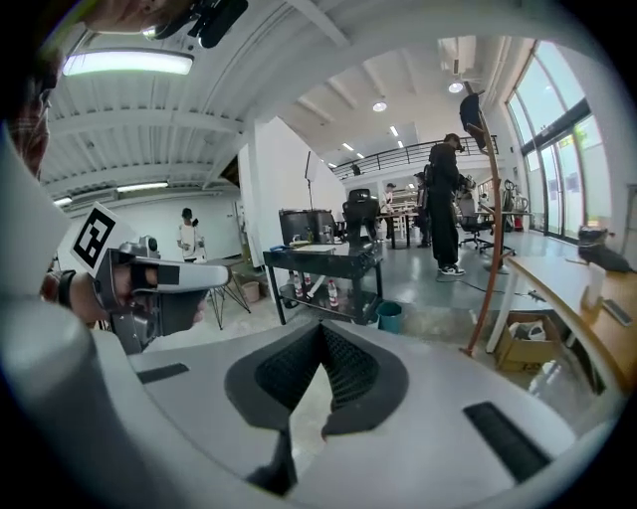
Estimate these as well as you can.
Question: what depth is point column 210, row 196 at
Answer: 4299 mm

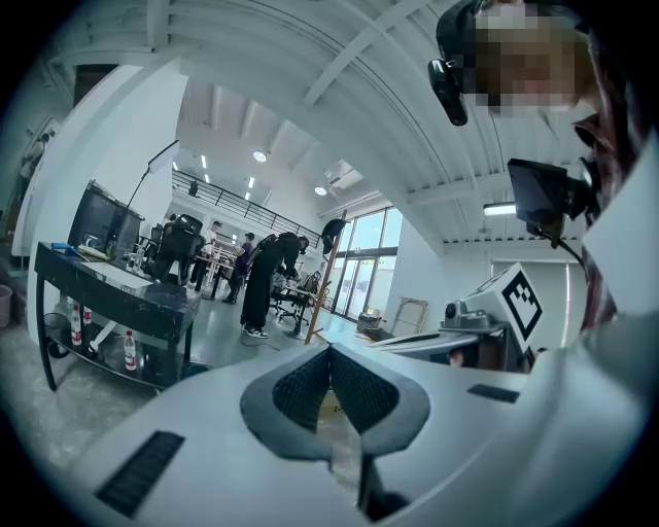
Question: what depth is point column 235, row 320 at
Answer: 2138 mm

